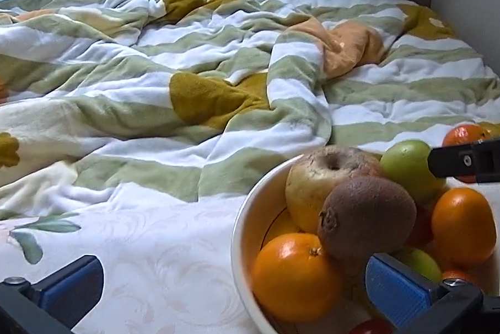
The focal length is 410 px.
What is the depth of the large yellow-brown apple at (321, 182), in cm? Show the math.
True size ≈ 6.7 cm
Opposite edges: (288, 211), (361, 150)
Size in the image = √((361 - 288)² + (211 - 150)²) = 95 px
Distance from the camera = focal length · true size / size in the image = 410 · 6.7 / 95 = 28.9 cm
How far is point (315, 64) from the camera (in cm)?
74.5
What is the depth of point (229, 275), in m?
0.281
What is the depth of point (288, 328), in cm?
23.3
